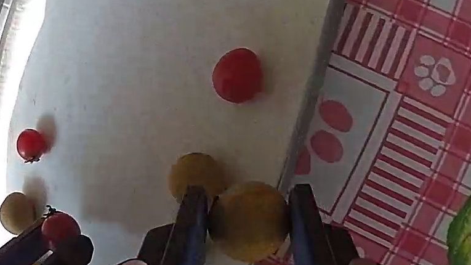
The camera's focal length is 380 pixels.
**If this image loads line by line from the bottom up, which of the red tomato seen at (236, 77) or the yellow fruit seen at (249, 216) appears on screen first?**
the yellow fruit

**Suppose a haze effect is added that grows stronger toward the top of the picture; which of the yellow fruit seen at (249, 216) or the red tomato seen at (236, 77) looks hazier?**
the red tomato

